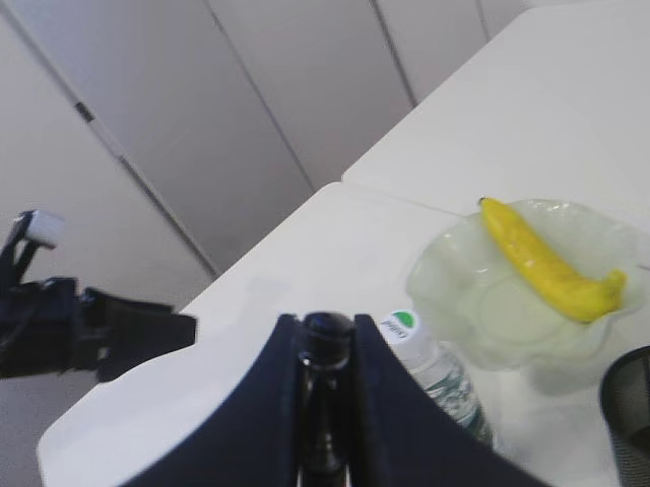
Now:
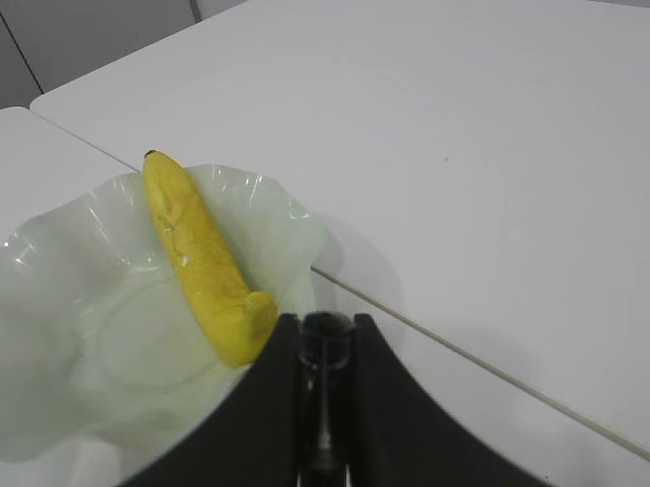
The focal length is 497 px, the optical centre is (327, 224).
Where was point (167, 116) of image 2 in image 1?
[448, 169]
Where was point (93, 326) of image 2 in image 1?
[471, 310]
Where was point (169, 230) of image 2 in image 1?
[512, 246]
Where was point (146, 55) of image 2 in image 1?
[408, 125]
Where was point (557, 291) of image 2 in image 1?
out of view
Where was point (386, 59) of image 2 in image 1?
[619, 90]
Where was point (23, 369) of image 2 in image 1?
[452, 333]
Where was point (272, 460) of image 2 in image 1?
on the gripper
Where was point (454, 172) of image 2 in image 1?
out of view
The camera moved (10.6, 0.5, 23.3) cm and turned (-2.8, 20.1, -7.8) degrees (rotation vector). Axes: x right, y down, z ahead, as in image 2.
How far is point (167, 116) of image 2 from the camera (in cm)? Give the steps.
Match in image 1: (448, 169)
Lens distortion: small
Corrected for the turn = (448, 169) rotated by (2.8, -20.1, 7.8) degrees = (280, 151)
Disparity in x = 280 - 167 = 113 px
Pixels from centre = 280 - 327 = -47 px
Depth = (focal length * move right - pixels from centre * move ahead) / disparity = (497 * 10.6 - (-47) * 23.3) / 113 = (5268.2 - (-1095.1)) / 113 = 6363.3 / 113 = 56.3 cm
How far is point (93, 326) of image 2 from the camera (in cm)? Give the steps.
Match in image 1: (471, 310)
Lens distortion: small
Corrected for the turn = (471, 310) rotated by (2.8, -20.1, 7.8) degrees = (282, 289)
Disparity in x = 282 - 93 = 189 px
Pixels from centre = 282 - 327 = -45 px
Depth = (focal length * move right - pixels from centre * move ahead) / disparity = (497 * 10.6 - (-45) * 23.3) / 189 = (5268.2 - (-1048.5)) / 189 = 6316.7 / 189 = 33.4 cm
